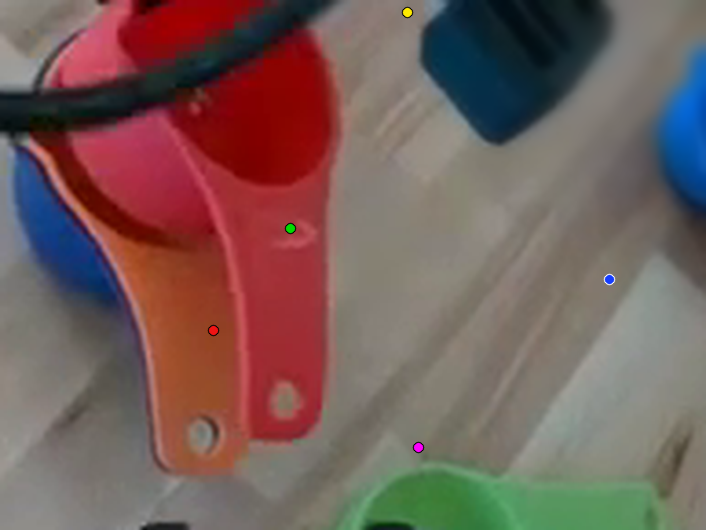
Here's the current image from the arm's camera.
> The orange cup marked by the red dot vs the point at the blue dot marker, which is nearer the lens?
the orange cup marked by the red dot
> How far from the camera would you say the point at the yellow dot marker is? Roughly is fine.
50 centimetres
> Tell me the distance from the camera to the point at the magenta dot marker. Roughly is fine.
43 centimetres
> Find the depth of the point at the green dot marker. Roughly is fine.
32 centimetres
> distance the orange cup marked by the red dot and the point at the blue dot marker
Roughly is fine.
20 centimetres
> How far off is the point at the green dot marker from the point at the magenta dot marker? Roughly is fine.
13 centimetres
